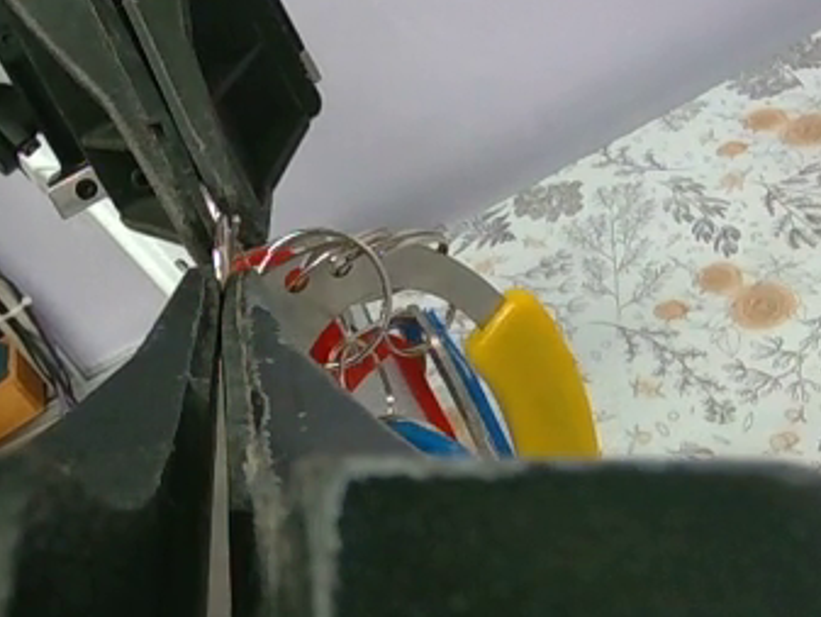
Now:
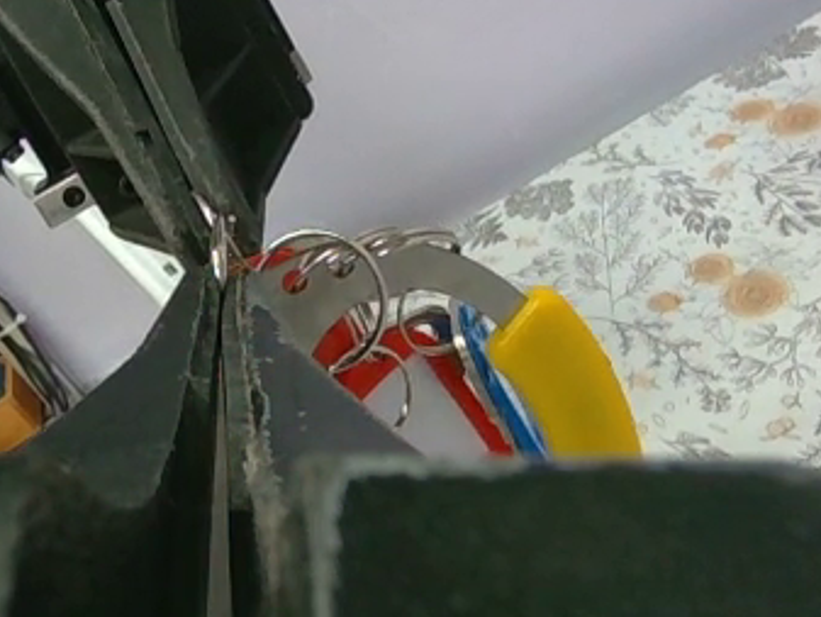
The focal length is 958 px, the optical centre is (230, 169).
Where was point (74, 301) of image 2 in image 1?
[80, 285]
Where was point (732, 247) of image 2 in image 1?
[740, 257]
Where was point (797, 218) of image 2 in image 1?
[807, 231]
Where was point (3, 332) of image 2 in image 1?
[8, 314]
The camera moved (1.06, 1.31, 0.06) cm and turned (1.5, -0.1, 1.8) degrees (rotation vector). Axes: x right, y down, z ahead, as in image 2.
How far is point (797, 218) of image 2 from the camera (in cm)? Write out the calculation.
In image 1: (807, 231)
Lens distortion: small
With the camera's turn undone = (807, 231) rotated by (-1.5, 0.1, -1.8) degrees = (812, 238)
Parallax in y = 238 - 218 = 20 px
Pixels from centre = 238 - 169 = 69 px
Depth = (focal length × move down - pixels from centre × move ahead) / parallax = (958 × 1.31 - 69 × 0.06) / 20 = (1254.98 - 4.14) / 20 = 1250.84 / 20 = 62.5 cm
